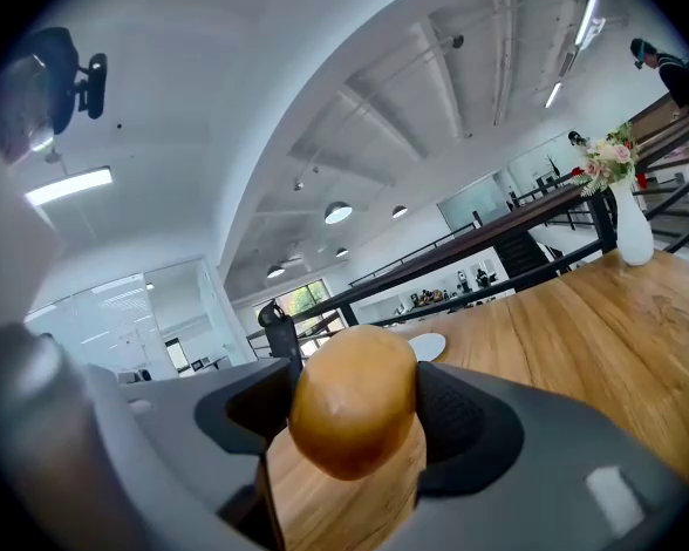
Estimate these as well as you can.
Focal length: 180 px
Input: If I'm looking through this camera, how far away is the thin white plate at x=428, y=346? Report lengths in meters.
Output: Approx. 0.50 m.
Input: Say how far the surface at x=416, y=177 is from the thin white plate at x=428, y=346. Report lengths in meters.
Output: Approx. 6.81 m.
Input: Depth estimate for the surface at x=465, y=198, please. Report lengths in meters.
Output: Approx. 5.49 m.
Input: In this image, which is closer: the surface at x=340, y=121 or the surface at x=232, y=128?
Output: The surface at x=232, y=128.
